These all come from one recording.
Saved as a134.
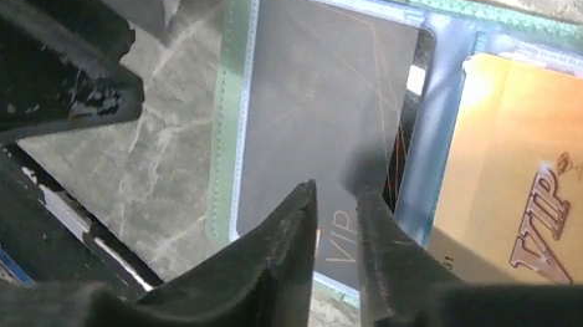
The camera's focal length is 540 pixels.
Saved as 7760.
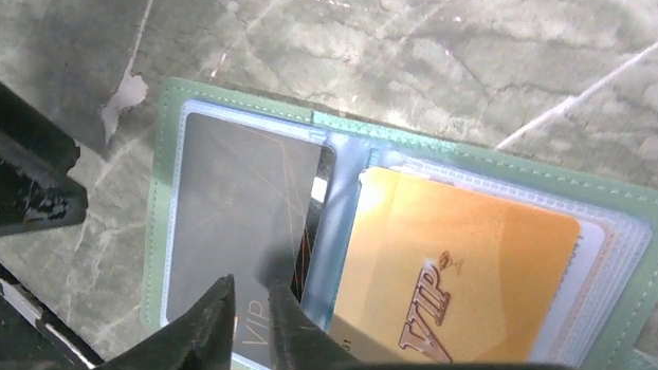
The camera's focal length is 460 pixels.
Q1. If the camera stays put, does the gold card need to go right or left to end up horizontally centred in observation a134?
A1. Left

